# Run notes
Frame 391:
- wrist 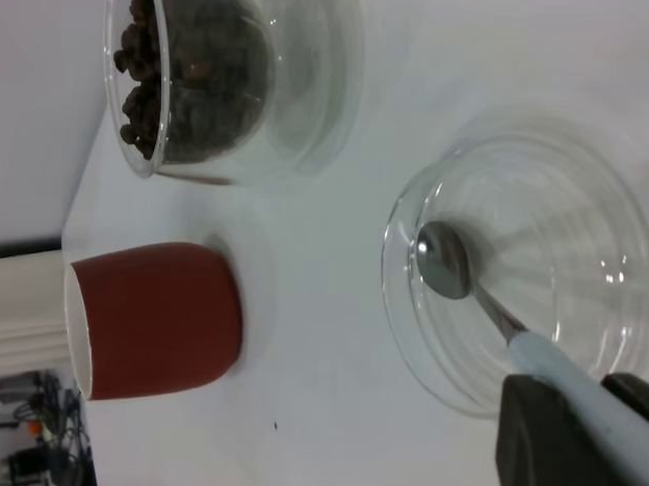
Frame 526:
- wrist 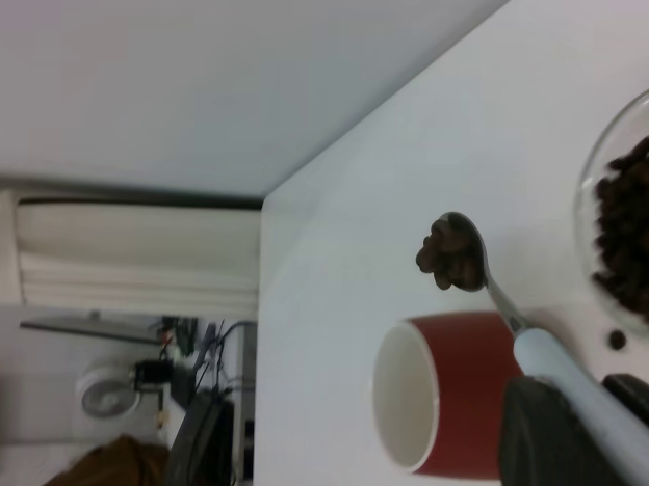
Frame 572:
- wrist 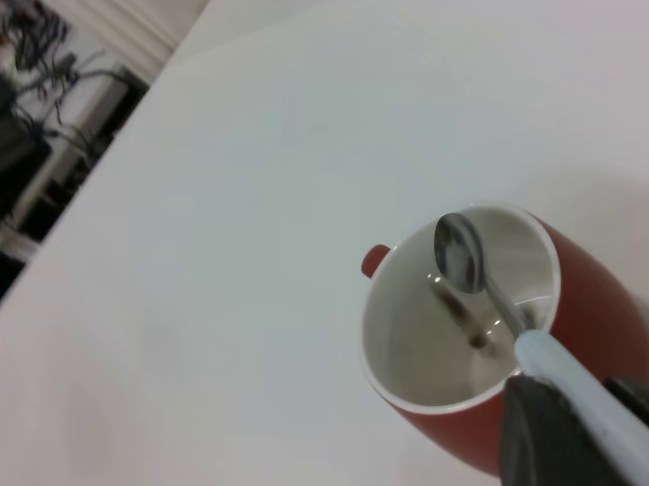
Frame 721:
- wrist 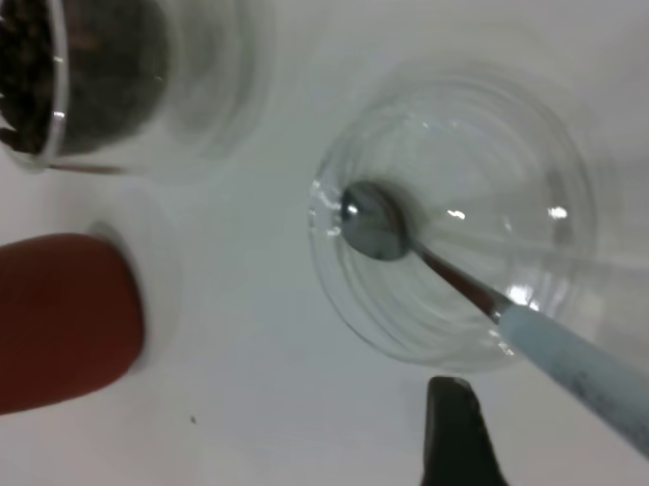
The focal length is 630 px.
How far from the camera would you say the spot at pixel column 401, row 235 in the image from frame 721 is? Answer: 20.5cm
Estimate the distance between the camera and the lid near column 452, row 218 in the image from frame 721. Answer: 19.5cm
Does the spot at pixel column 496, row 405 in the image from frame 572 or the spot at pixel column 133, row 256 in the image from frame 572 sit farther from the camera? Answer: the spot at pixel column 133, row 256 in the image from frame 572
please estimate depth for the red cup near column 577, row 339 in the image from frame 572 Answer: 19.6cm
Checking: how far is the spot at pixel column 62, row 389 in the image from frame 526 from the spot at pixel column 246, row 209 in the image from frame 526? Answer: 187.2cm
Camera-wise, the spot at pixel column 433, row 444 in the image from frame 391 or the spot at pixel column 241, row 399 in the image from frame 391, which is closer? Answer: the spot at pixel column 433, row 444 in the image from frame 391
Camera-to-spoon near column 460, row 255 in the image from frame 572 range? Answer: 21.0cm
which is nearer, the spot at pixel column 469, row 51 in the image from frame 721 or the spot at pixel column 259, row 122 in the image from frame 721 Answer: the spot at pixel column 469, row 51 in the image from frame 721
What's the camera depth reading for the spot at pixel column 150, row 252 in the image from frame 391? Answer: 38.1cm
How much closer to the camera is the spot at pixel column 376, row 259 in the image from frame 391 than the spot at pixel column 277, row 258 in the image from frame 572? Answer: 18.1cm
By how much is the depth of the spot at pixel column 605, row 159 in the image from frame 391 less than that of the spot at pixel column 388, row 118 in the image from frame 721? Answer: 3.9cm
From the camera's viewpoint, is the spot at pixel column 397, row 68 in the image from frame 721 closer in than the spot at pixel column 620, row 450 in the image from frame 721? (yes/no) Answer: no
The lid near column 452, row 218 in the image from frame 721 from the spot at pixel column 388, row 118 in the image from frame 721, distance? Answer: 4.0cm
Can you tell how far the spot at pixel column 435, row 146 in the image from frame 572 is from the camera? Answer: 38.6cm
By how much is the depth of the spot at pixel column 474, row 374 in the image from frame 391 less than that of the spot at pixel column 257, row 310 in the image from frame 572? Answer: 20.9cm
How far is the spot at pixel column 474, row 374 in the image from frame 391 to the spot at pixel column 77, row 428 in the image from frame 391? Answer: 153.3cm
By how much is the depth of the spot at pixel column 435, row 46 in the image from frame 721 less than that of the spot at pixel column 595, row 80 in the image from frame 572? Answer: 14.1cm
